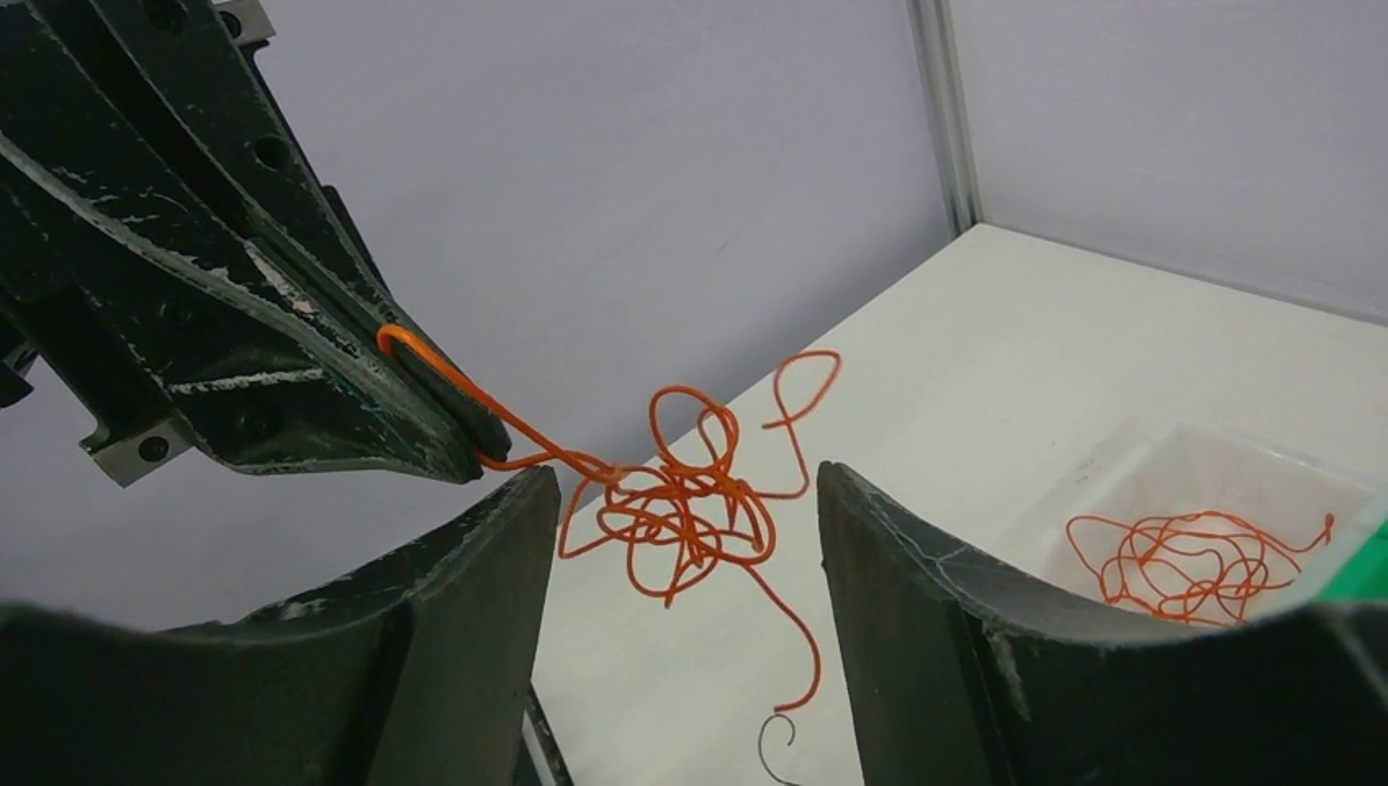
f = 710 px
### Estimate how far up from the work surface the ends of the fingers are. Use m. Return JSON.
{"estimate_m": 0.380}

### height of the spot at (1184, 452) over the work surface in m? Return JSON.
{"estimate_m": 0.057}

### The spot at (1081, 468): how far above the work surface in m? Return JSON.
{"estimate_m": 0.000}

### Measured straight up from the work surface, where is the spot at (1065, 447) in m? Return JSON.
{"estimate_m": 0.000}

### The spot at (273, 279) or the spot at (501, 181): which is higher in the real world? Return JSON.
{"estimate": "spot at (273, 279)"}

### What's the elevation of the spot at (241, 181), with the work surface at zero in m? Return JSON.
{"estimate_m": 0.461}

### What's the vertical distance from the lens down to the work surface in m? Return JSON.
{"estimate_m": 0.478}

